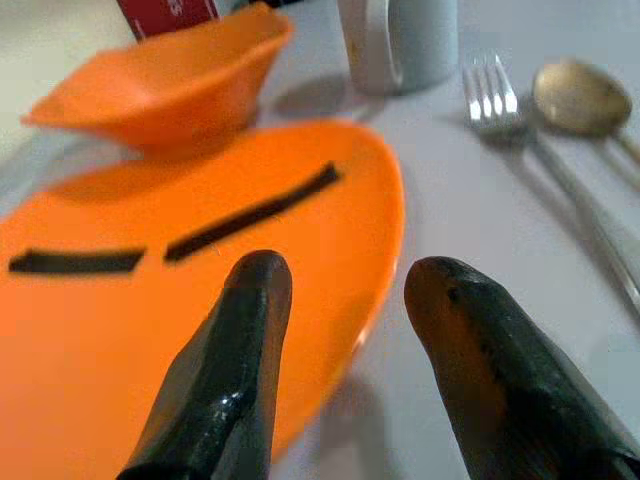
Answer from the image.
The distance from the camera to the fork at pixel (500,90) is ten inches.
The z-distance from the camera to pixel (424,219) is seven inches.
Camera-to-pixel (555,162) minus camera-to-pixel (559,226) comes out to one inch.
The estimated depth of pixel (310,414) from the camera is five inches.
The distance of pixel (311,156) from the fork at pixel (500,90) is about five inches.
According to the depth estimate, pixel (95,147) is thirteen inches from the camera.
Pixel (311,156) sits nine inches from the camera.
